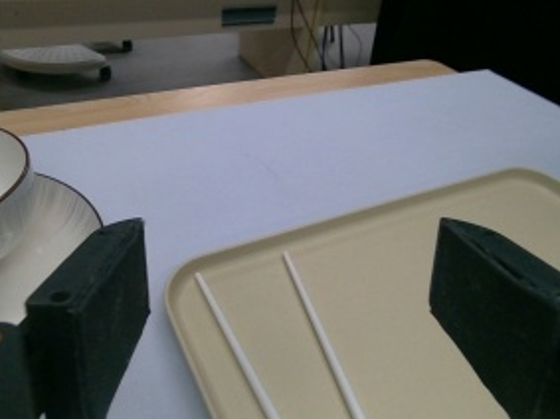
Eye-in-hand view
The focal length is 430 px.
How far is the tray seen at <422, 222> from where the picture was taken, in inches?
14.3 in

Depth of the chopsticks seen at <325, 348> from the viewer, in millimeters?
253 mm

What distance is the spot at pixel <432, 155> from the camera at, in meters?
0.455 m

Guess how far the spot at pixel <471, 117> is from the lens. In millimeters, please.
541 mm

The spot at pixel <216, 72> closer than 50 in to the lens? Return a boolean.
false

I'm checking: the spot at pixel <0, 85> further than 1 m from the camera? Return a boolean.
true

